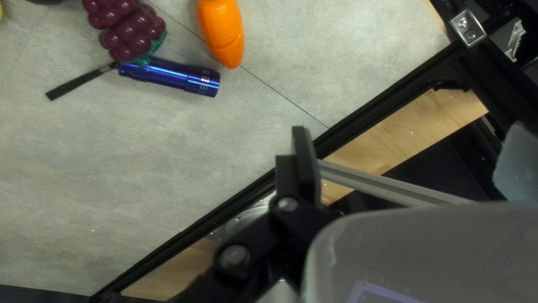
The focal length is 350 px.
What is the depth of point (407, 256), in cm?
7.1
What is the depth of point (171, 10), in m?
0.288
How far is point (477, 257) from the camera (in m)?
0.070
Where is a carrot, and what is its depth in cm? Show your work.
Location: (219, 16)
Endpoints: (201, 27), (240, 15)
Size in the image = sqrt((240 - 201)**2 + (27 - 15)**2) = 41 px
Actual size ~ 3.2 cm
Distance = focal length * actual size / size in the image = 350 * 3.2 / 41 = 27.3 cm
